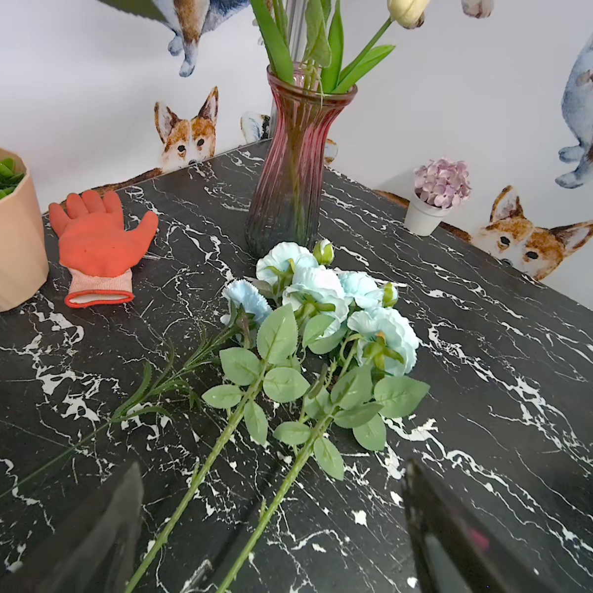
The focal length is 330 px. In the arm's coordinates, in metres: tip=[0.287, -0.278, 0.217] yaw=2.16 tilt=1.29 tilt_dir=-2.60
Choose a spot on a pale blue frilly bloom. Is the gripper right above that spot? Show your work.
Pale blue frilly bloom: at (316, 287)
Spot straight below the gripper: (225, 591)
Error right in the picture ~ 0.063 m
Error up in the picture ~ 0.217 m
Picture right, in the arm's axes = (cos(yaw), sin(yaw)) = (cos(2.16), sin(2.16)) = (-0.556, 0.831)
Picture up, in the arm's axes = (-sin(yaw), cos(yaw)) = (-0.831, -0.556)
Move = error right * picture right + error up * picture up = 0.063 * (-0.556, 0.831) + 0.217 * (-0.831, -0.556) = (-0.215, -0.068) m
Goal = tip + move = (0.287, -0.278) + (-0.215, -0.068) = (0.072, -0.346) m
Distance to move = sqrt((-0.215)**2 + (-0.068)**2) = 0.225 m
Lined up (within 0.02 m)? 0.225 >= 0.02, so no
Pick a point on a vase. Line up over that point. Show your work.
Vase: at (286, 202)
Spot straight below the gripper: (225, 591)
Error right in the picture ~ 0.031 m
Error up in the picture ~ 0.327 m
Picture right, in the arm's axes = (cos(yaw), sin(yaw)) = (cos(2.16), sin(2.16)) = (-0.556, 0.831)
Picture up, in the arm's axes = (-sin(yaw), cos(yaw)) = (-0.831, -0.556)
Move = error right * picture right + error up * picture up = 0.031 * (-0.556, 0.831) + 0.327 * (-0.831, -0.556) = (-0.289, -0.156) m
Goal = tip + move = (0.287, -0.278) + (-0.289, -0.156) = (-0.002, -0.434) m
Distance to move = sqrt((-0.289)**2 + (-0.156)**2) = 0.328 m
Lined up before moving (within 0.02 m)? 0.328 >= 0.02, so no
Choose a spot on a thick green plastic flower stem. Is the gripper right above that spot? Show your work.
Thick green plastic flower stem: at (325, 423)
Spot straight below the gripper: (225, 591)
Error right in the picture ~ 0.074 m
Error up in the picture ~ 0.104 m
Picture right, in the arm's axes = (cos(yaw), sin(yaw)) = (cos(2.16), sin(2.16)) = (-0.556, 0.831)
Picture up, in the arm's axes = (-sin(yaw), cos(yaw)) = (-0.831, -0.556)
Move = error right * picture right + error up * picture up = 0.074 * (-0.556, 0.831) + 0.104 * (-0.831, -0.556) = (-0.128, 0.004) m
Goal = tip + move = (0.287, -0.278) + (-0.128, 0.004) = (0.159, -0.274) m
Distance to move = sqrt((-0.128)**2 + 0.004**2) = 0.128 m
Lined up (within 0.02 m)? 0.128 >= 0.02, so no
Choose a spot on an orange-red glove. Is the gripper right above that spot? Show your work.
Orange-red glove: at (102, 250)
Spot straight below the gripper: (225, 591)
Error right in the picture ~ -0.182 m
Error up in the picture ~ 0.288 m
Picture right, in the arm's axes = (cos(yaw), sin(yaw)) = (cos(2.16), sin(2.16)) = (-0.556, 0.831)
Picture up, in the arm's axes = (-sin(yaw), cos(yaw)) = (-0.831, -0.556)
Move = error right * picture right + error up * picture up = -0.182 * (-0.556, 0.831) + 0.288 * (-0.831, -0.556) = (-0.138, -0.311) m
Goal = tip + move = (0.287, -0.278) + (-0.138, -0.311) = (0.149, -0.589) m
Distance to move = sqrt((-0.138)**2 + (-0.311)**2) = 0.340 m
Lined up (within 0.02 m)? 0.340 >= 0.02, so no
